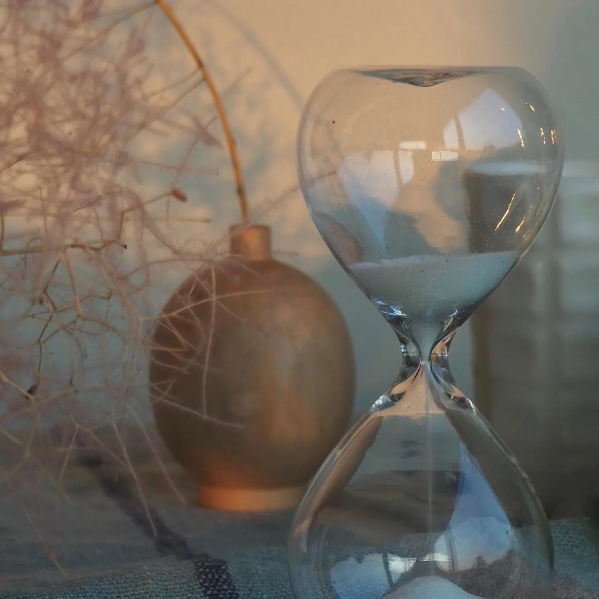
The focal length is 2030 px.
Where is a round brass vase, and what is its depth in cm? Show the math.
Position in the image: (250, 376)
Opposite edges: (250, 225), (252, 509)
Size in the image = √((252 − 250)² + (509 − 225)²) = 284 px
True size ≈ 8.8 cm
Distance from the camera = focal length × true size / size in the image = 2030 × 8.8 / 284 = 62.9 cm
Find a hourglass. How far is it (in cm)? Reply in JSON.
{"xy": [423, 443], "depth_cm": 49.7}
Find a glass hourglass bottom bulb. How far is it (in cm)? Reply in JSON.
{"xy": [420, 535], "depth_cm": 50.0}
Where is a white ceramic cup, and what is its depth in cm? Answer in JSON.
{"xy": [579, 318], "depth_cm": 64.3}
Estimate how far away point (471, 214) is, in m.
0.495
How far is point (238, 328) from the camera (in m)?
0.624
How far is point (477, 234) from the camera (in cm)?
49.7
